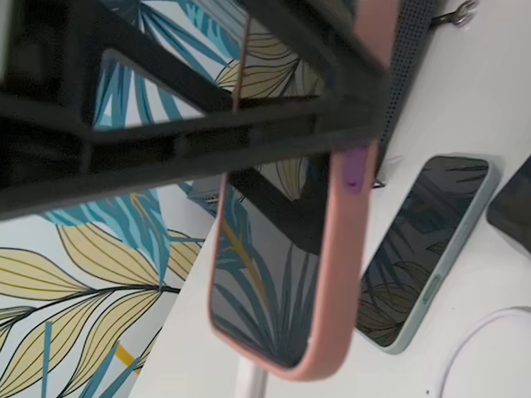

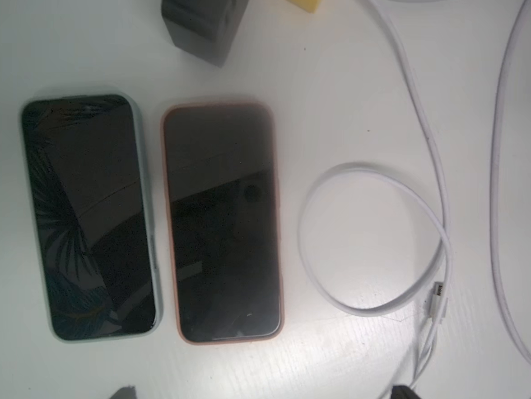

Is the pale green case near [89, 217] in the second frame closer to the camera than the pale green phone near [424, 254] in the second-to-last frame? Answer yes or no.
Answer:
Yes
